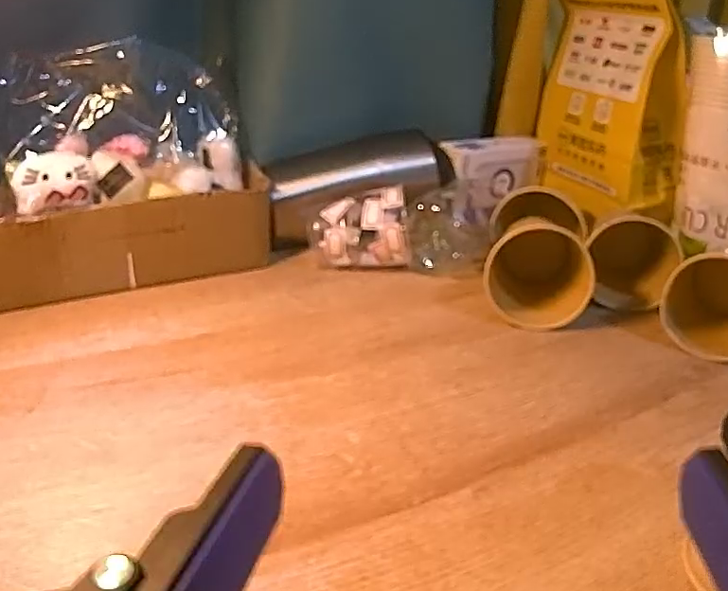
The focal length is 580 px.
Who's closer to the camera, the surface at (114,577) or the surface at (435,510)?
surface at (114,577)
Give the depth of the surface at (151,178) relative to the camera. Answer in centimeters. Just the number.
41.3
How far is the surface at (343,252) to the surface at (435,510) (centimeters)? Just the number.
24.5
